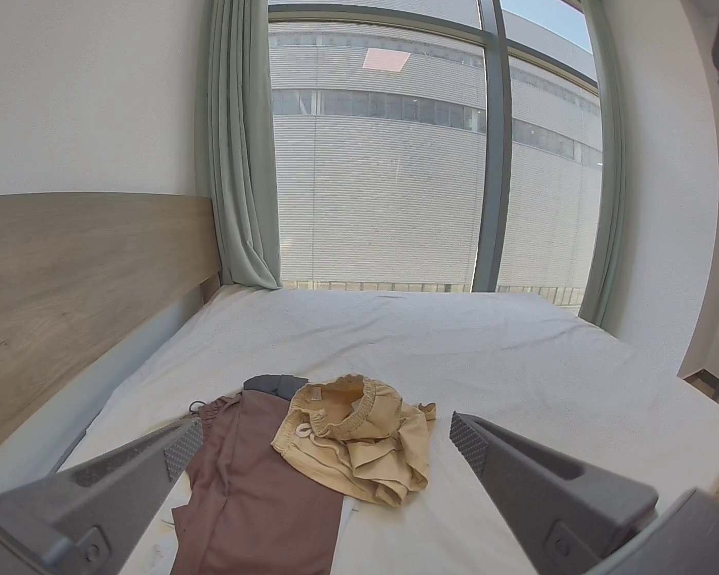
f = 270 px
Input: Which is the more faraway one, the spot at 342,474 or the spot at 440,114?
Output: the spot at 440,114
Input: Estimate how far from the lens the spot at 480,284 is.
Output: 168.2 cm
Input: How far is the spot at 94,226 from where the picture was taken?
Output: 43.7 cm
Input: How far does the spot at 130,129 lie from the point of view of this shot?
Output: 56.4 cm
Input: From the camera's point of view, is the spot at 553,325 or the spot at 301,260 farther away?
Output: the spot at 301,260
Input: dist the spot at 130,129 to the spot at 342,474?
Output: 107.2 cm
